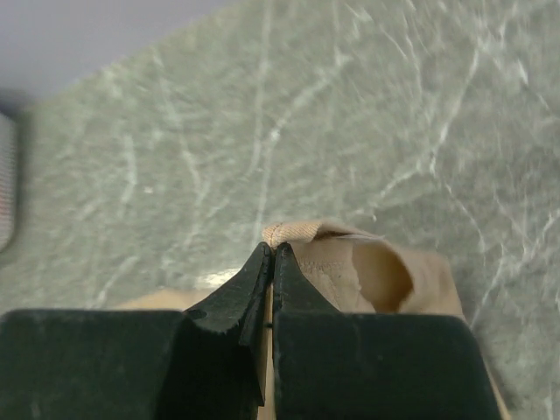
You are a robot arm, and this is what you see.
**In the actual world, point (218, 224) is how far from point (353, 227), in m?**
~0.197 m

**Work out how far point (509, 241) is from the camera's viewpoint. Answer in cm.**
Close to 36.3 cm.

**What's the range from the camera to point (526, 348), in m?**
It's about 0.340 m away.

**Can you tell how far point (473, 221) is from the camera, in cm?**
I'd estimate 38.0 cm.

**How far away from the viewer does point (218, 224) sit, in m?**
Close to 0.501 m.

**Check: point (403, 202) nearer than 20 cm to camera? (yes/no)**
No

